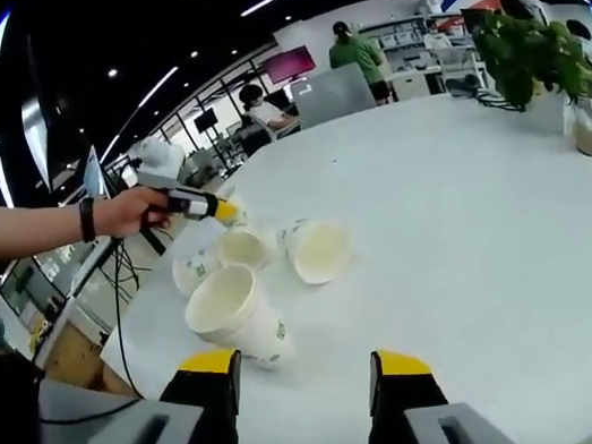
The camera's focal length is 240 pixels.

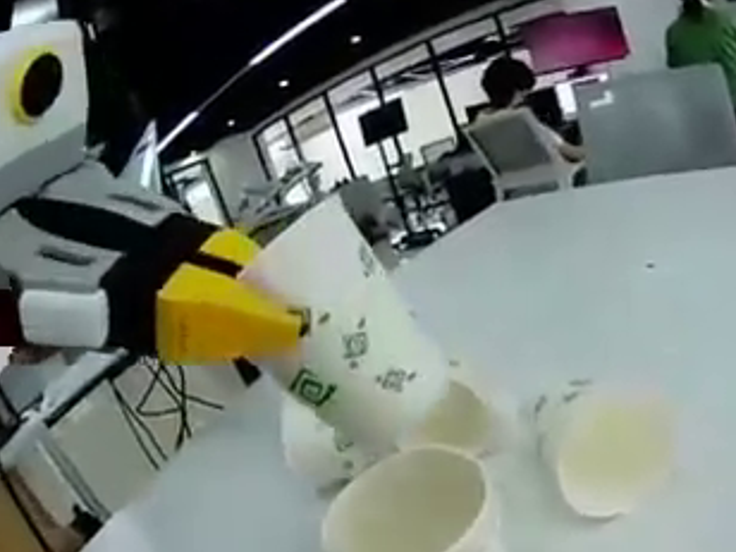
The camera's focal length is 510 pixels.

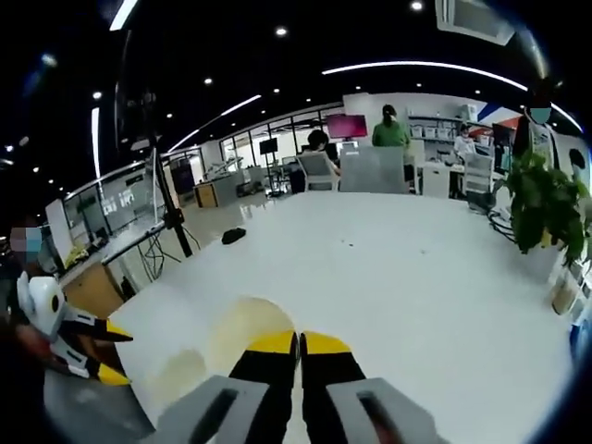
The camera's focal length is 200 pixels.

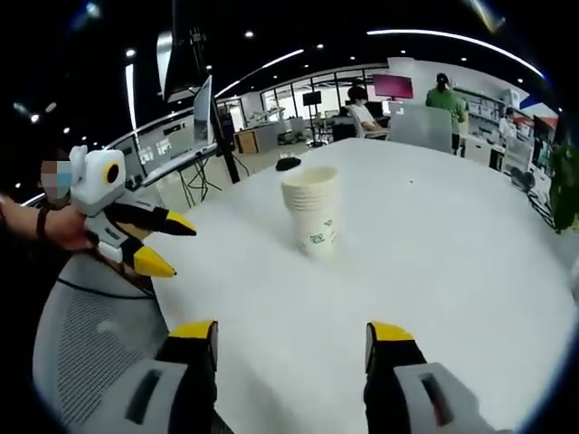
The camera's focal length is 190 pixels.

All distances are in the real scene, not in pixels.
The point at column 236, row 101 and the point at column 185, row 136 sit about 1.919m from each other.
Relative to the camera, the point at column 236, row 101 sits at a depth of 4.723m.
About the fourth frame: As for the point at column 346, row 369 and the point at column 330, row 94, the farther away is the point at column 330, row 94.
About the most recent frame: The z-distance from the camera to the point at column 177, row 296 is 0.255m.
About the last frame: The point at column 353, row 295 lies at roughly 0.211m from the camera.
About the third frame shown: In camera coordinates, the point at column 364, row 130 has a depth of 2.452m.
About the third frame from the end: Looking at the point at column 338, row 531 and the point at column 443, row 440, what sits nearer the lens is the point at column 338, row 531.
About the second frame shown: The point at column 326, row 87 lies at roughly 5.575m from the camera.
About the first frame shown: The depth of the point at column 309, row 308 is 0.255m.
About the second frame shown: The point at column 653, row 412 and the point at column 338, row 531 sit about 0.176m from each other.
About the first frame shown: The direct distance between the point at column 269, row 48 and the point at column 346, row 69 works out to 4.209m.
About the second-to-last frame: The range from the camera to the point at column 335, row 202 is 0.904m.
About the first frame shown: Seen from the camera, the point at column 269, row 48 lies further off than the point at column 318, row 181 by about 3.588m.
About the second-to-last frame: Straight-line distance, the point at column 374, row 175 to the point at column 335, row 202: 0.484m.
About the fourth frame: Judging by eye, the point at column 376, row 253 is 0.258m from the camera.
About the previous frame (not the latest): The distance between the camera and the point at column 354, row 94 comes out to 3.604m.
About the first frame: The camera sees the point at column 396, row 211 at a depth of 0.323m.
